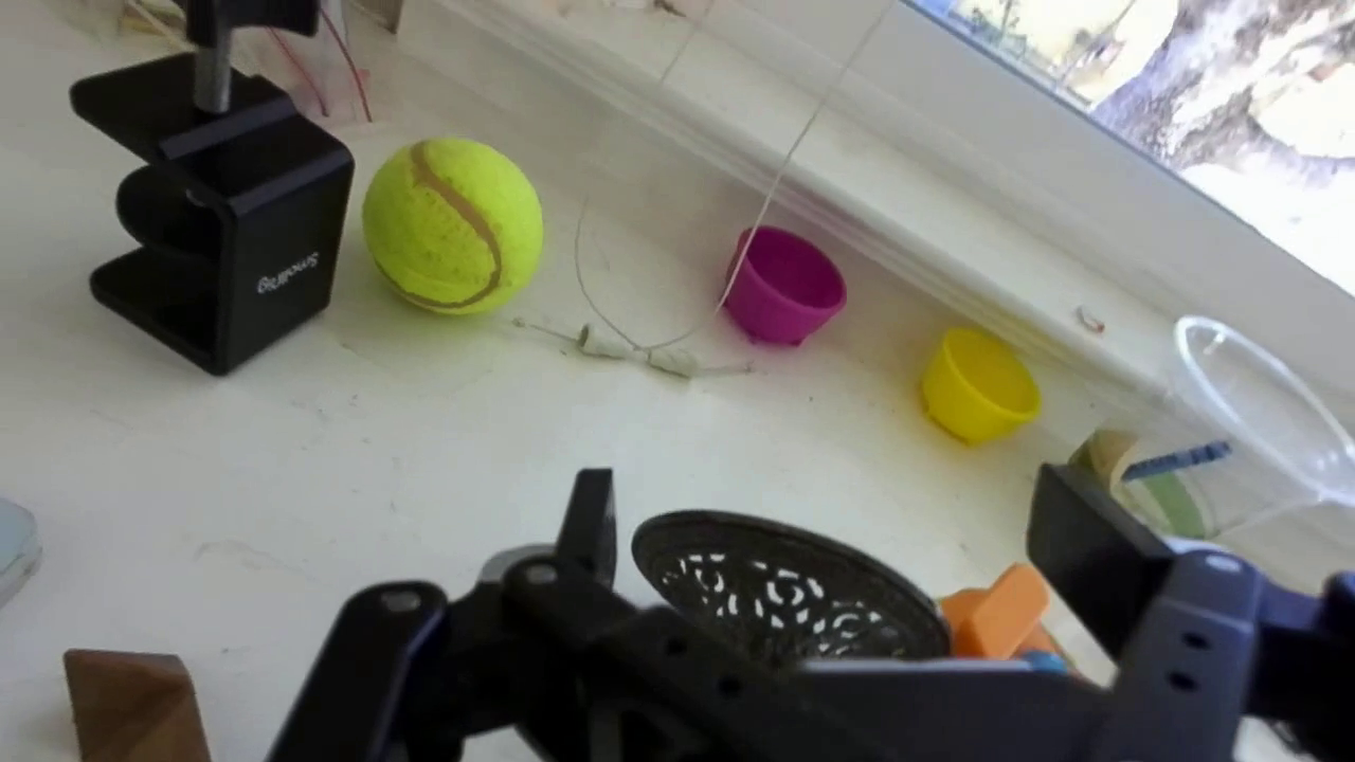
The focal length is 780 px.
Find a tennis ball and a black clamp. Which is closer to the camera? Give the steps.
Tennis ball: pixel (454, 224), depth ≈ 26.5 cm
Black clamp: pixel (282, 253), depth ≈ 22.9 cm
Compare the depths: 22.9 < 26.5
Closer: black clamp
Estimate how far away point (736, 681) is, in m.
0.09
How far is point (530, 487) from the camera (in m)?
0.27
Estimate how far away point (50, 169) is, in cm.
26.9
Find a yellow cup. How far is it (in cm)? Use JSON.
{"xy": [969, 392], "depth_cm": 38.4}
